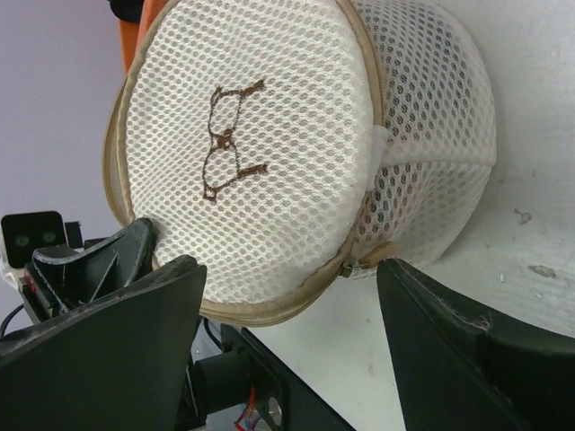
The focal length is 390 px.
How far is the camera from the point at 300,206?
13.8cm

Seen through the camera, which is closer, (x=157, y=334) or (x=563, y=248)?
(x=157, y=334)

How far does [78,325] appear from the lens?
0.077 m

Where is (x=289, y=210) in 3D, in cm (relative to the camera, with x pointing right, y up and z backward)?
(0.1, 0.2, -14.1)

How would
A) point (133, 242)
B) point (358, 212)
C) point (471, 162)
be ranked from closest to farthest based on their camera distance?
1. point (358, 212)
2. point (471, 162)
3. point (133, 242)

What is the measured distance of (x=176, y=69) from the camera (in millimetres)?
186

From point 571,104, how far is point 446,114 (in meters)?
0.049

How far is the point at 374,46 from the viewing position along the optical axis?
13.1 centimetres

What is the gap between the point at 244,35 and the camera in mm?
159

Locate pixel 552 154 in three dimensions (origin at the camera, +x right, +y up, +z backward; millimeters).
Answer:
(106, 24, -152)

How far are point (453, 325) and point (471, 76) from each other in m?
0.113

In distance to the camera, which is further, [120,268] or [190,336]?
[120,268]

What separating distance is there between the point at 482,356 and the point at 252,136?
0.112 meters

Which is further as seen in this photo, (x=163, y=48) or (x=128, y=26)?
(x=128, y=26)

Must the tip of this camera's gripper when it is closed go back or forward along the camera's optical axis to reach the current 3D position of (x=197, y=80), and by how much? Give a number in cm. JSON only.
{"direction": "forward", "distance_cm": 2.8}

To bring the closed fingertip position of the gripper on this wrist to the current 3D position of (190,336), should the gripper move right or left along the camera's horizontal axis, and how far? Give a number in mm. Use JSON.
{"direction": "left", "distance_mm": 34}

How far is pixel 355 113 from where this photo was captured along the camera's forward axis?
12.5 cm

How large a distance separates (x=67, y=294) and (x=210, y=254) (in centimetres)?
12.8

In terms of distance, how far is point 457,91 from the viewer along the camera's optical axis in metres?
0.147

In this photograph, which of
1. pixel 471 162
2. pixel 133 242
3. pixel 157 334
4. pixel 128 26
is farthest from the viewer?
pixel 128 26

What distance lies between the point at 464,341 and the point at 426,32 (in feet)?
0.396

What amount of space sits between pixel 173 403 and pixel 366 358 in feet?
0.628

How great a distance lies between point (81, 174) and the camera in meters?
0.652

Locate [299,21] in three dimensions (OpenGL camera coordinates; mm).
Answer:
(4, 69, -139)

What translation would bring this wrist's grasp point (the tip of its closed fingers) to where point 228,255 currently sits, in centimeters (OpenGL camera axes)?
(-2.6, 0.1, -1.8)

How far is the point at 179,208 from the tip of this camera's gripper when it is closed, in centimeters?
6.8

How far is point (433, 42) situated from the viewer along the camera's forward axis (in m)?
0.147
